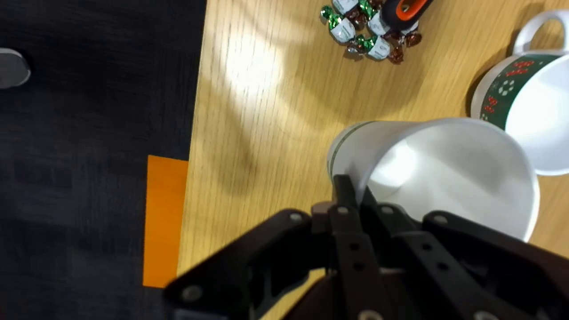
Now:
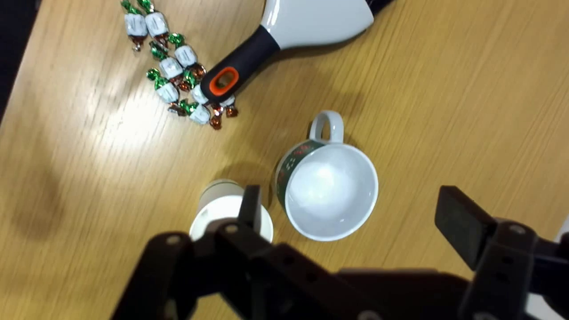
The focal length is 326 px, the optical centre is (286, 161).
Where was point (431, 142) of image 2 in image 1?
out of view
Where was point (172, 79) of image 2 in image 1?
[348, 13]
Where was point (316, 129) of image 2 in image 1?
[527, 39]
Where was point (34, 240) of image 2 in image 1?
[237, 196]
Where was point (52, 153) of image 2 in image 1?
[241, 115]
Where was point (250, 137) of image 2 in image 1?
[435, 64]
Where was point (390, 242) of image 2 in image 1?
out of view
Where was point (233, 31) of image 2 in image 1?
out of view
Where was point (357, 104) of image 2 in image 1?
out of view
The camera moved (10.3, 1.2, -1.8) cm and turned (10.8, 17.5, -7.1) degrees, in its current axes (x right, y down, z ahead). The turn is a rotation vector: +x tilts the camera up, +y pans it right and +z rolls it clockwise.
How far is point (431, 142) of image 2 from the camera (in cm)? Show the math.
In image 1: out of view, so can't triangulate
Depth by eye ~ 52.0 cm
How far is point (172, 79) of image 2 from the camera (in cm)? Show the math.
In image 1: (348, 13)
Lens distortion: small
With the camera's turn undone = (348, 13) rotated by (-10.8, -17.5, 7.1) degrees = (260, 86)
Disparity in x = 260 - 172 = 88 px
Pixels from centre = 260 - 286 = -26 px
Depth = (focal length * move right - pixels from centre * move ahead) / disparity = (326 * 10.3 - (-26) * (-1.8)) / 88 = (3357.8 - 46.8) / 88 = 3311 / 88 = 37.6 cm
